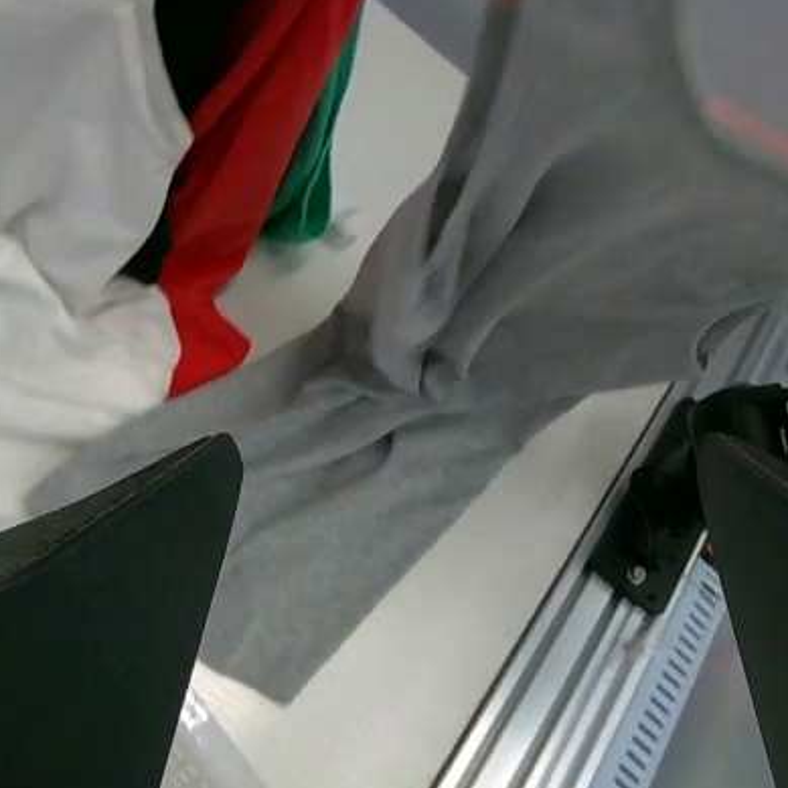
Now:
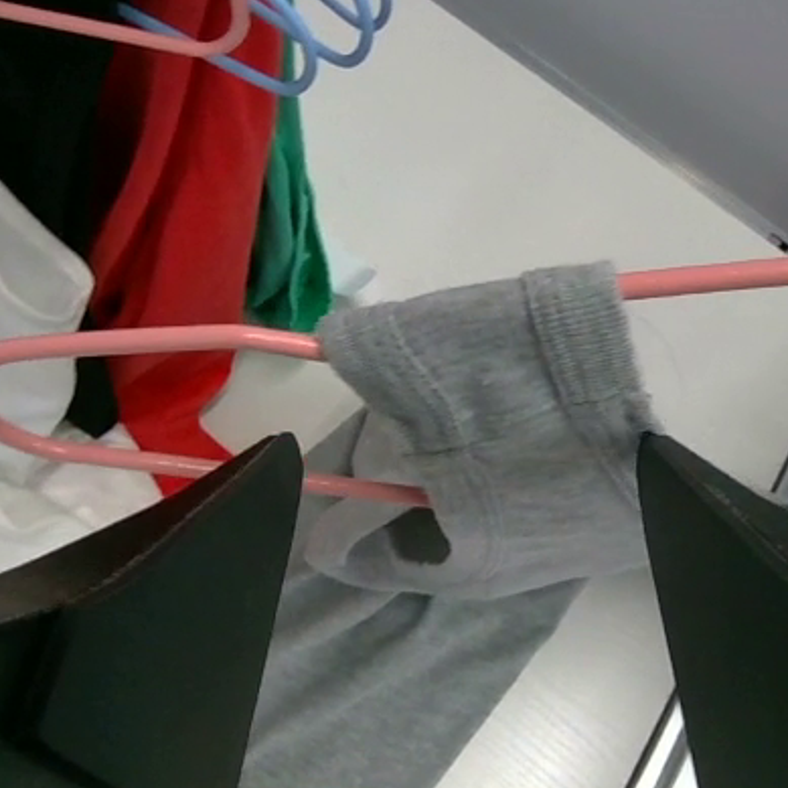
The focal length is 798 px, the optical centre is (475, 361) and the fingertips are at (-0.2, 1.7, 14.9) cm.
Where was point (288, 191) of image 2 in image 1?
[329, 111]
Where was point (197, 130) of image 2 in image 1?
[298, 36]
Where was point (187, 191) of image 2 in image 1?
[276, 82]
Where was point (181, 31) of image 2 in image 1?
out of view
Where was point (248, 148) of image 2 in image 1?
[323, 62]
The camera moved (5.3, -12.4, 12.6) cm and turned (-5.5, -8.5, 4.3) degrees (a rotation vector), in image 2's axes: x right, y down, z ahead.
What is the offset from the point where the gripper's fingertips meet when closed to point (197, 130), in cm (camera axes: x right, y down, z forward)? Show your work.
In image 1: (298, 36)
Lens distortion: small
Without the rotation = (298, 36) rotated by (5.5, 8.5, -4.3) degrees = (387, -38)
Parallax in x = 387 - 197 = 190 px
Pixels from centre = 387 - 475 = -88 px
Depth = (focal length * move right - pixels from centre * move ahead) / parallax = (798 * 5.3 - (-88) * 12.6) / 190 = (4229.4 - (-1108.8)) / 190 = 5338.2 / 190 = 28.1 cm
Right of the camera = (x - centre x) * depth / focal length = (197 - 475) * 28.1 / 798 = -9.8 cm
Down from the camera = (y - centre y) * depth / focal length = (130 - 361) * 28.1 / 798 = -8.1 cm
From the fingertips = (right, down, depth) - fingertips = (-9.8, -8.1, 28.1) - (-0.2, 1.7, 14.9) = (-9.6, -9.8, 13.2) cm
Would closing now pinch that exact spot? no
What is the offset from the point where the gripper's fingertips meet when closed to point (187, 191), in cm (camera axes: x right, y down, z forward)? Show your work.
In image 1: (276, 82)
Lens distortion: small
Without the rotation = (276, 82) rotated by (5.5, 8.5, -4.3) degrees = (370, 14)
Parallax in x = 370 - 187 = 183 px
Pixels from centre = 370 - 475 = -105 px
Depth = (focal length * move right - pixels from centre * move ahead) / parallax = (798 * 5.3 - (-105) * 12.6) / 183 = (4229.4 - (-1323)) / 183 = 5552.4 / 183 = 30.3 cm
Right of the camera = (x - centre x) * depth / focal length = (187 - 475) * 30.3 / 798 = -10.9 cm
Down from the camera = (y - centre y) * depth / focal length = (191 - 361) * 30.3 / 798 = -6.5 cm
From the fingertips = (right, down, depth) - fingertips = (-10.9, -6.5, 30.3) - (-0.2, 1.7, 14.9) = (-10.7, -8.2, 15.4) cm
Would closing now pinch that exact spot? no
